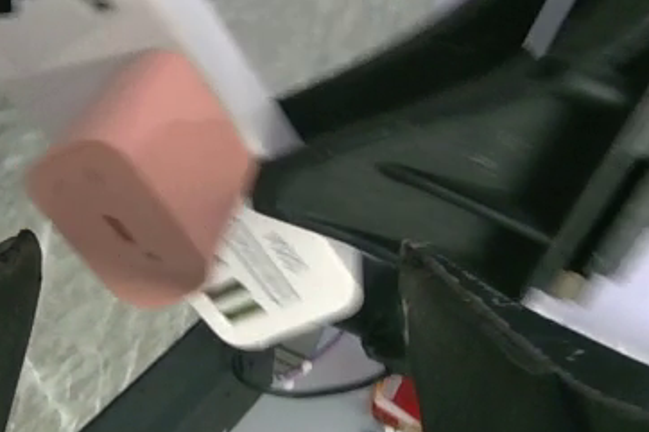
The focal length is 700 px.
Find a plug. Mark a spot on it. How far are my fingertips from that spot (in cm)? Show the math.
Where the fingertips would meet: at (217, 256), depth ~ 14.9 cm
Plug: at (142, 187), depth ~ 13.8 cm
Forward = object depth - fingertip depth = 13.8 - 14.9 = -1.1 cm
Right of the fingertips ~ -1.4 cm
Down from the fingertips ~ -1.5 cm
Distance = sqrt(forward**2 + right**2 + down**2) = sqrt((-1.1)**2 + (-1.4)**2 + (-1.5)**2) = 2.3 cm
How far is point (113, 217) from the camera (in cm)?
14.3
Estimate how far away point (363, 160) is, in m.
0.178
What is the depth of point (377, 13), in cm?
56.7
